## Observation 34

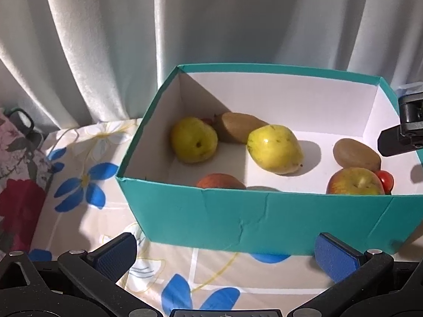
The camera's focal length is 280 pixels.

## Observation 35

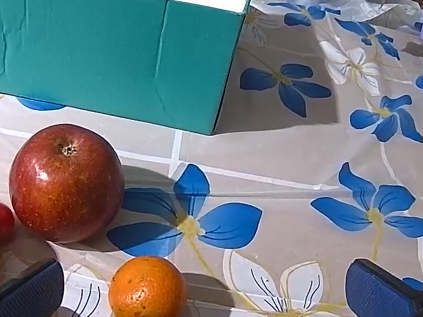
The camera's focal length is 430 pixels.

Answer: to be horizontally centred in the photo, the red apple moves right.
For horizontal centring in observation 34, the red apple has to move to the left.
